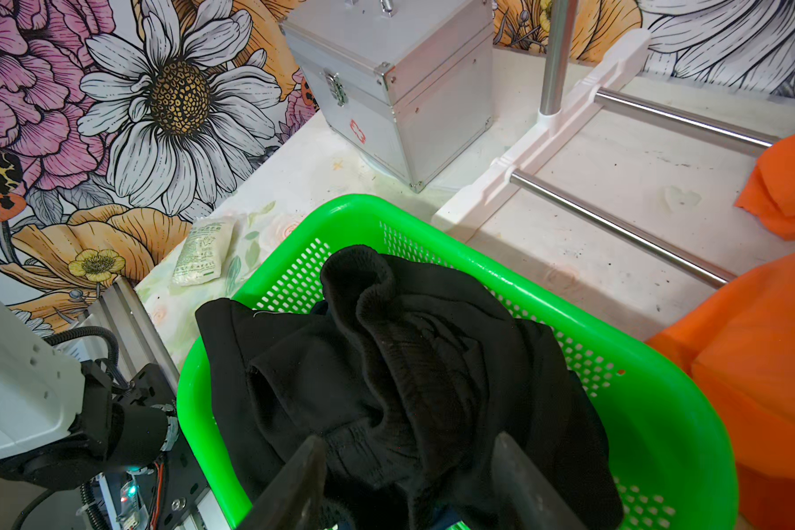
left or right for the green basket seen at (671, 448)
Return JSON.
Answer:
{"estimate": "right"}
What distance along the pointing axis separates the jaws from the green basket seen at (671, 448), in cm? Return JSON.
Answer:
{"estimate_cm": 6.0}
